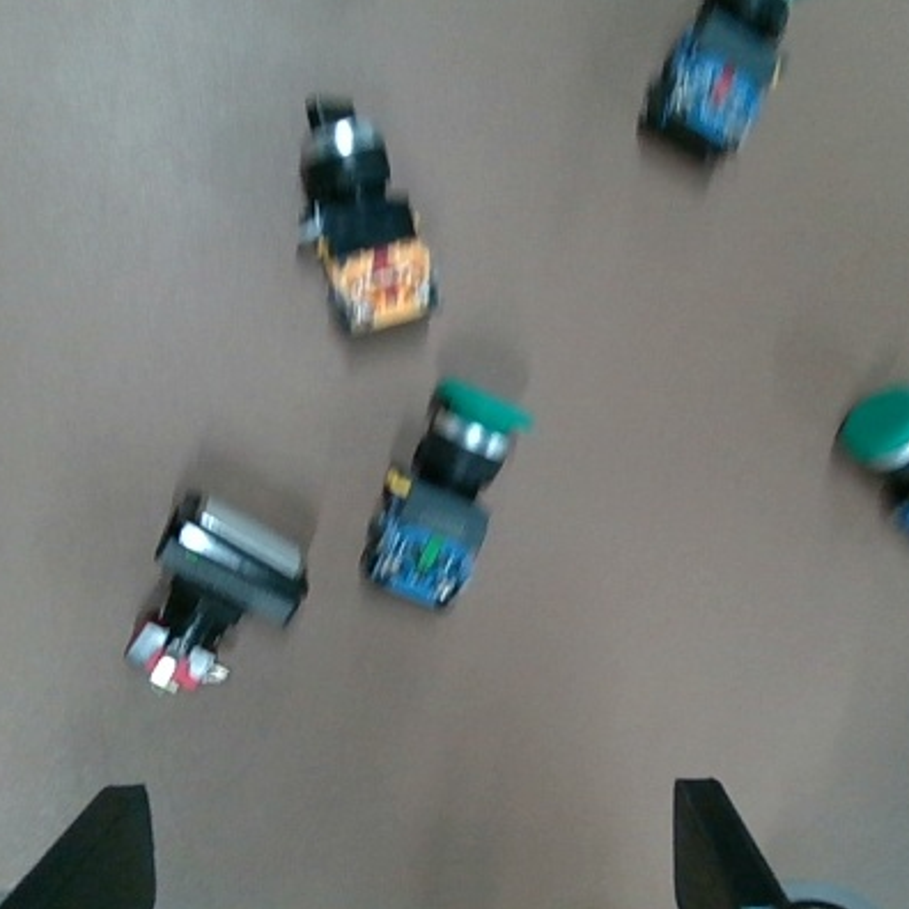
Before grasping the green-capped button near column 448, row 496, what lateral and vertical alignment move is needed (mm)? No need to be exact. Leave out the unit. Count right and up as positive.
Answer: +4, +34
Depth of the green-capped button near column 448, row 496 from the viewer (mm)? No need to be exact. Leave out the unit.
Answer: 317
